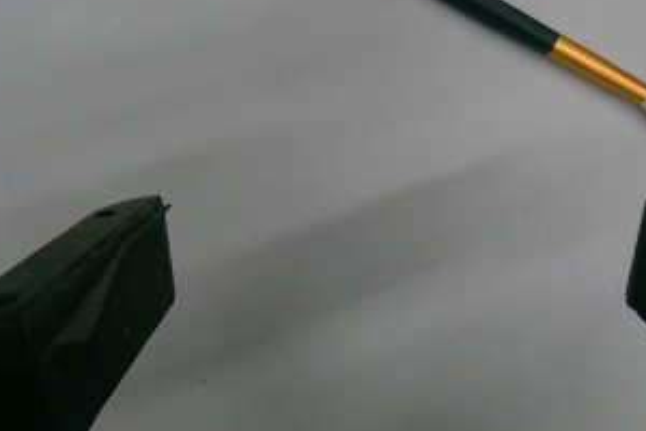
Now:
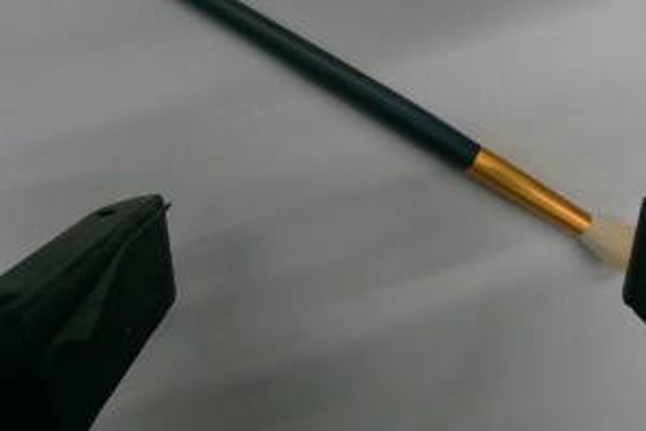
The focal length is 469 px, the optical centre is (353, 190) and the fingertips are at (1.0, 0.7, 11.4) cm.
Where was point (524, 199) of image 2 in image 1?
[595, 74]
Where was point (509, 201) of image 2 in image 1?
[581, 77]
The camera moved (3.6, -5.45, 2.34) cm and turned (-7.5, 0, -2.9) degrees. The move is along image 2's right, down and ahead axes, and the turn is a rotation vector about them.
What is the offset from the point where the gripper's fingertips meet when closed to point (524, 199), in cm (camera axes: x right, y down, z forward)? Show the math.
Same point in image 1: (595, 74)
Lens distortion: small
Corrected for the turn = (595, 74) rotated by (7.5, 0, 2.9) degrees = (612, 19)
Shift in y = 19 − 199 = -180 px
Pixels from centre = 19 − 190 = -171 px
Depth = (focal length × move down − pixels from centre × move ahead) ÷ shift = (469 × (-5.45) − (-171) × 2.34) ÷ (-180) = (-2556.05 − (-400.14)) ÷ (-180) = -2155.91 ÷ (-180) = 12.0 cm
Right of the camera = (x − centre x) × depth ÷ focal length = (524 − 353) × 12.0 ÷ 469 = 4.4 cm
Down from the camera = (y − centre y) × depth ÷ focal length = (199 − 190) × 12.0 ÷ 469 = 0.2 cm
From the fingertips = (right, down, depth) − fingertips = (4.4, 0.2, 12.0) − (1.0, 0.7, 11.4) = (3.4, -0.5, 0.6) cm
Would the fingertips close on that exact spot? maybe
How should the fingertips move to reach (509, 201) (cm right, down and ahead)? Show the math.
Same point in image 1: (581, 77)
Lens distortion: small
Corrected for the turn = (581, 77) rotated by (7.5, 0, 2.9) degrees = (597, 22)
Shift in y = 22 − 201 = -179 px
Pixels from centre = 22 − 190 = -168 px
Depth = (focal length × move down − pixels from centre × move ahead) ÷ shift = (469 × (-5.45) − (-168) × 2.34) ÷ (-179) = (-2556.05 − (-393.12)) ÷ (-179) = -2162.93 ÷ (-179) = 12.1 cm
Right of the camera = (x − centre x) × depth ÷ focal length = (509 − 353) × 12.1 ÷ 469 = 4.0 cm
Down from the camera = (y − centre y) × depth ÷ focal length = (201 − 190) × 12.1 ÷ 469 = 0.3 cm
From the fingertips = (right, down, depth) − fingertips = (4.0, 0.3, 12.1) − (1.0, 0.7, 11.4) = (3.0, -0.4, 0.7) cm
Would the fingertips close on that exact spot? maybe
